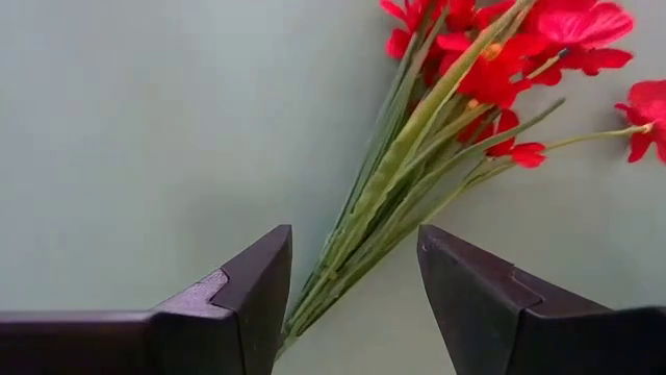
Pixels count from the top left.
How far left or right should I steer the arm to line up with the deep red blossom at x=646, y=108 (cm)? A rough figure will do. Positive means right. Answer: 13
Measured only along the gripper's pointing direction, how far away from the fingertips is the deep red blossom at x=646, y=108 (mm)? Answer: 52
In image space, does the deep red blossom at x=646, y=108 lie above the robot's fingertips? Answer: yes
